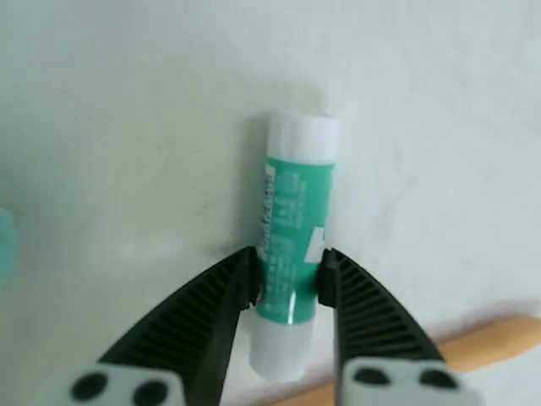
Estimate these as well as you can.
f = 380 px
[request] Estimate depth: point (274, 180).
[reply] 12.6 cm
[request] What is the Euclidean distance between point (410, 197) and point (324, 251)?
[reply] 3.9 cm
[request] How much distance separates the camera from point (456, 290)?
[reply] 15.2 cm
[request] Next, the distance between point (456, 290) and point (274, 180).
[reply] 8.7 cm
